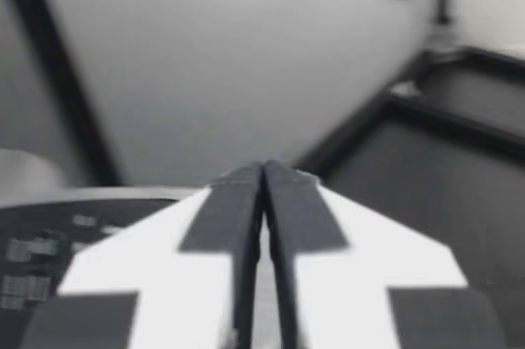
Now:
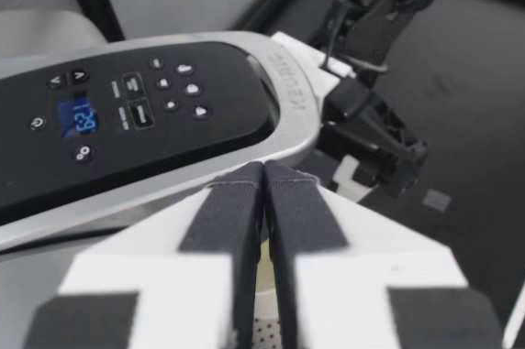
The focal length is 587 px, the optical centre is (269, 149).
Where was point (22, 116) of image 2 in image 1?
out of view
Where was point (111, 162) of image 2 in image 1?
out of view
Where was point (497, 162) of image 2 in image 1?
out of view
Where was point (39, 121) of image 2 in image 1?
out of view
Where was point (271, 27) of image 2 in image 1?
hidden
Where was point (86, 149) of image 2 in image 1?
out of view
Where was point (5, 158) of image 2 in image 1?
out of view
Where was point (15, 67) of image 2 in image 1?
out of view
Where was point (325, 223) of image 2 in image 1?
on the gripper
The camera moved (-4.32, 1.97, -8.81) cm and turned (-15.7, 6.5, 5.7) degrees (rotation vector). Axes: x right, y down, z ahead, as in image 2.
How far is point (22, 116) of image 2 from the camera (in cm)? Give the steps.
In image 1: out of view, so can't triangulate
Depth: about 29.0 cm
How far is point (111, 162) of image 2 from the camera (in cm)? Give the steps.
In image 1: out of view, so can't triangulate
Depth: about 27.4 cm
